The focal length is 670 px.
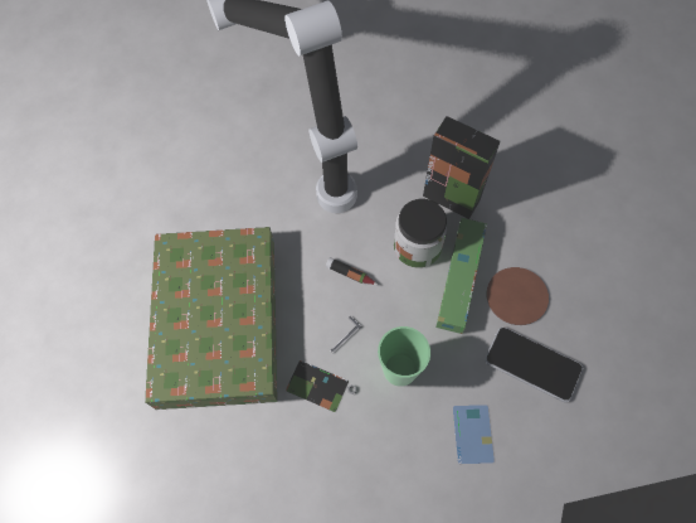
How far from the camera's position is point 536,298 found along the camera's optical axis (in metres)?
1.107

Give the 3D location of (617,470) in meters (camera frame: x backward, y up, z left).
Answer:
(-1.004, -0.309, -0.398)

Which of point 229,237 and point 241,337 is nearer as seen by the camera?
point 241,337

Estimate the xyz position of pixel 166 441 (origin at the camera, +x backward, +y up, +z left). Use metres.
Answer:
(-1.029, -0.275, 0.277)

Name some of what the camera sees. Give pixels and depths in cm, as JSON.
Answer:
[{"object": "box", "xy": [461, 276], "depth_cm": 108.9}, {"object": "cup", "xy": [403, 354], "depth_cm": 107.2}, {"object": "card", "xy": [473, 434], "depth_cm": 102.6}, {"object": "jar", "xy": [419, 232], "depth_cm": 104.4}]

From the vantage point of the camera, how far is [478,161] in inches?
39.67

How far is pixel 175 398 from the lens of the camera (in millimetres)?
995

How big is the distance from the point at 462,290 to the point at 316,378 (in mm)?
271

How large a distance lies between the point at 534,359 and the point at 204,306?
1.717 ft

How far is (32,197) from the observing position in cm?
120.0

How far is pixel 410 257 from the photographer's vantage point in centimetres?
109.7

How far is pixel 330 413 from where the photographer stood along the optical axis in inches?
41.03

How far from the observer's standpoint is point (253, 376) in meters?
1.007

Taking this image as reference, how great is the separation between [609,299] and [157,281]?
2.404ft

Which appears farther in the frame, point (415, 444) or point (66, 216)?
point (66, 216)

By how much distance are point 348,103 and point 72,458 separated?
768 millimetres

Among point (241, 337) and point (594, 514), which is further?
point (241, 337)

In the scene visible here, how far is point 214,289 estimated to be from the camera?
1.062m
